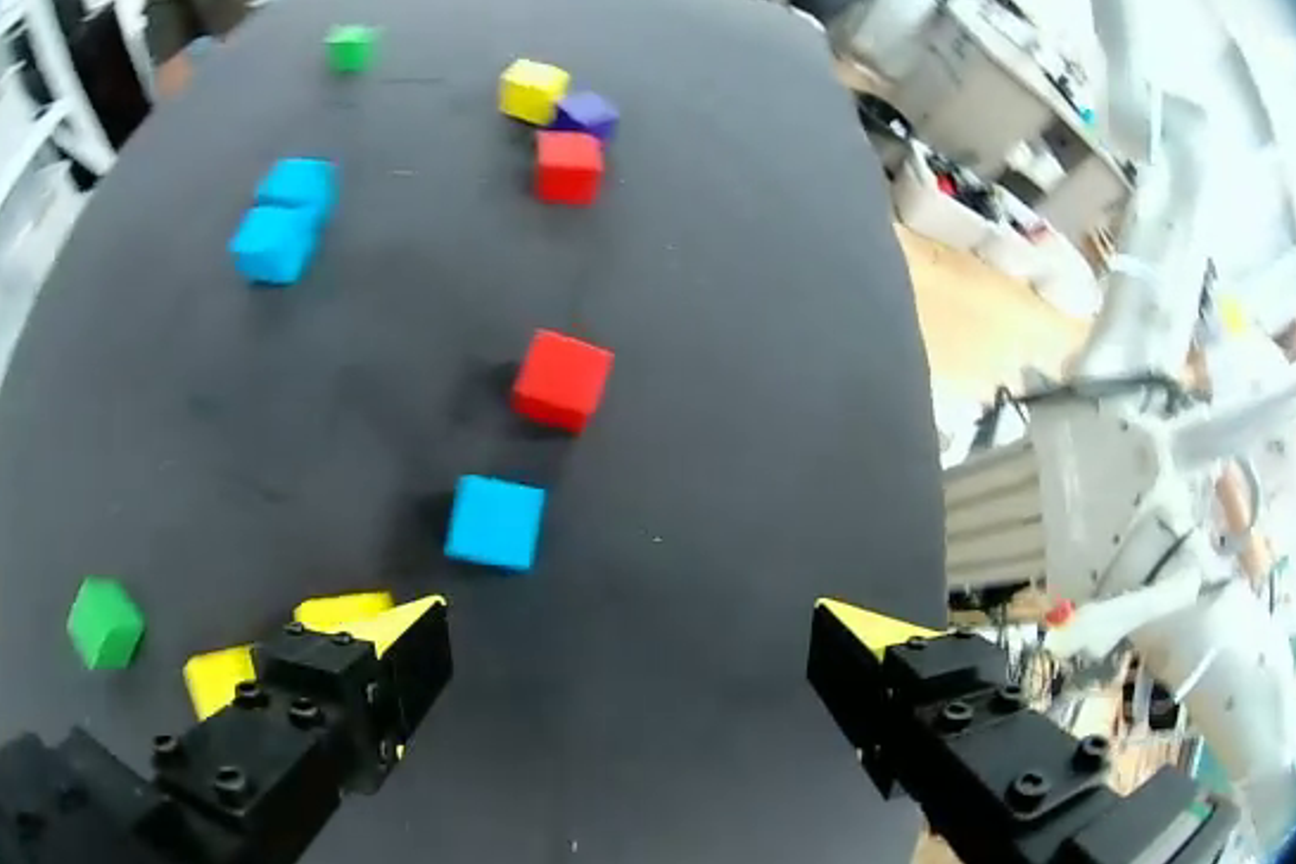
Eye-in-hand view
| the lone blue cube at column 494, row 523_width | 3 centimetres. |
